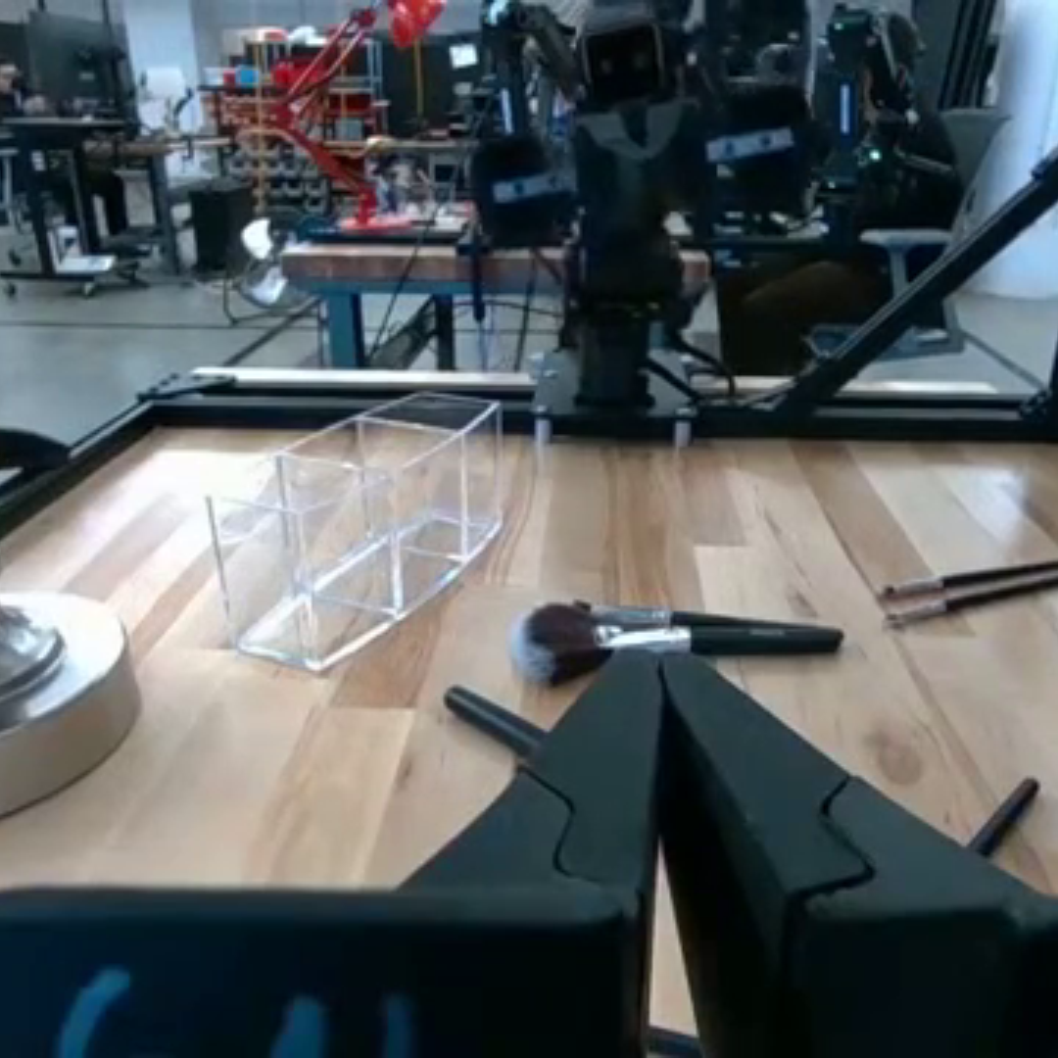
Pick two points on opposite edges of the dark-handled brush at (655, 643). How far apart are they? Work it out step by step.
Actual span ≈ 15.4 cm
Edge pixels: (512, 643), (841, 643)
Span in the image = 841 - 512 = 329 px
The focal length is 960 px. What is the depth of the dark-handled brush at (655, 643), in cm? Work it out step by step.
Distance from the camera = focal length × actual span / span in the image = 960 × 15.4 / 329 = 44.9 cm
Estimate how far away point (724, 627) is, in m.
0.446
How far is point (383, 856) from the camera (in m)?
0.315
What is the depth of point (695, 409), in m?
0.728
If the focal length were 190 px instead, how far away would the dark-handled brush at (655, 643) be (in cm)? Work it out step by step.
Distance from the camera = focal length × actual span / span in the image = 190 × 15.4 / 329 = 8.9 cm
